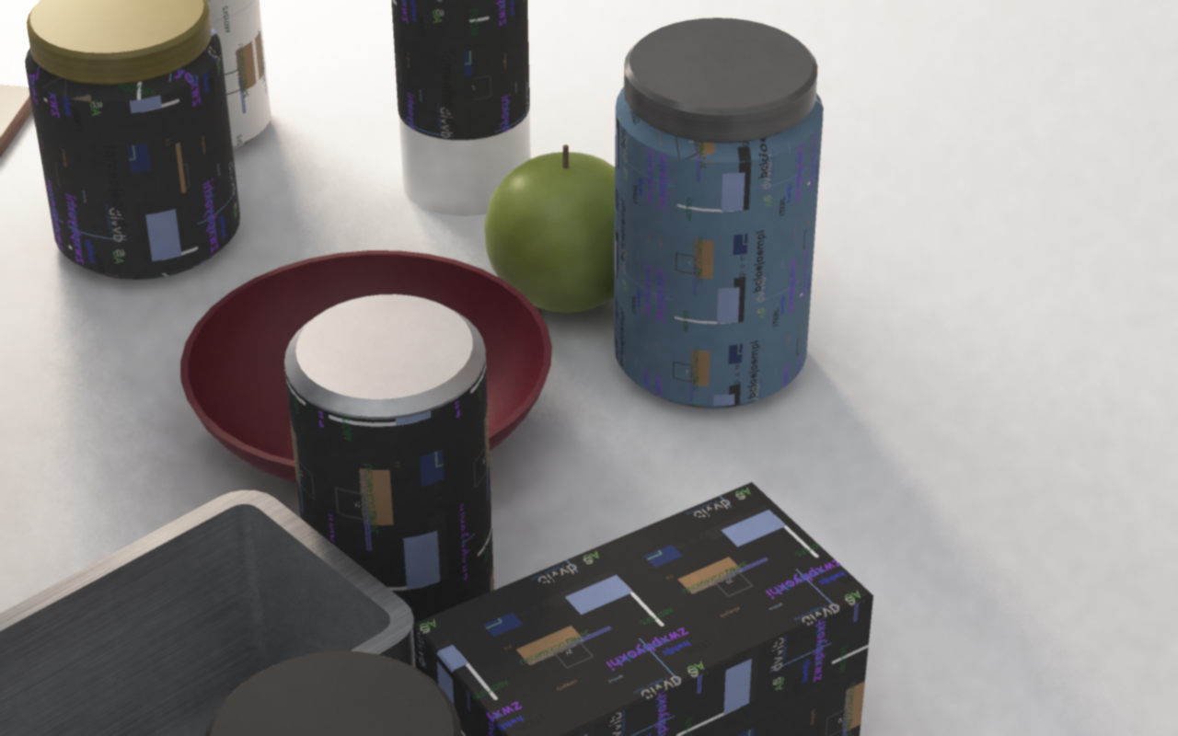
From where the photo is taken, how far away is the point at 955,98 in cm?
111.3

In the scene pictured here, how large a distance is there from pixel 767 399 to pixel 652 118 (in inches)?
5.48

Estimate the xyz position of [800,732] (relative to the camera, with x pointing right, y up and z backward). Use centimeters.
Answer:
(6.8, -11.7, -72.7)

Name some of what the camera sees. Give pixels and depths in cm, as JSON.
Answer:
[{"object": "jar", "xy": [715, 211], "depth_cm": 85.2}]

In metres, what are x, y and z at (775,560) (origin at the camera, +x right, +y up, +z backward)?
(0.059, -0.061, -0.721)

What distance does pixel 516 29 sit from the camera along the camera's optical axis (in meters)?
0.988

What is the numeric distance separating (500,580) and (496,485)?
0.054 meters

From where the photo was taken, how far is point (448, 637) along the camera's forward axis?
0.693 metres

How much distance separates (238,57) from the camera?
1044 mm

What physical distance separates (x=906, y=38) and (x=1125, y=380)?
0.968 feet

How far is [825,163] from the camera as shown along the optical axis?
3.495ft

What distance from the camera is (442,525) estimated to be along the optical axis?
0.756m

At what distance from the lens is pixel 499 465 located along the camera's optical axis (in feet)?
2.910

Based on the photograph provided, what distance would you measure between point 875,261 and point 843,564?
20.1 cm

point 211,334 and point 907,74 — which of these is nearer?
point 211,334

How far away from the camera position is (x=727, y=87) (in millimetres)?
843

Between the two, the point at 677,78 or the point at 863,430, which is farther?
the point at 863,430

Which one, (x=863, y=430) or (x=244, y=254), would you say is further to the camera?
(x=244, y=254)
